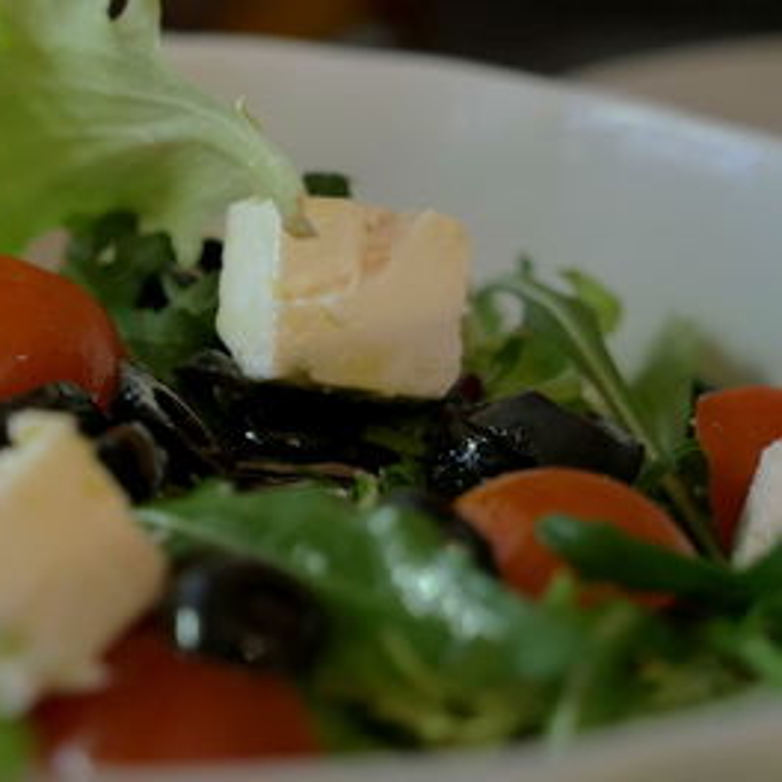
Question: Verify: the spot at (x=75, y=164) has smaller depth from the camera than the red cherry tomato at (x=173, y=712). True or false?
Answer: False

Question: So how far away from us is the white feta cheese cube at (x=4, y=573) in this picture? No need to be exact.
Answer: 25 cm

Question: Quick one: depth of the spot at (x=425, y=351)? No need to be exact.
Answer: 34 cm

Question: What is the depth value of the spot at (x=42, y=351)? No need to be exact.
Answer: 33 cm

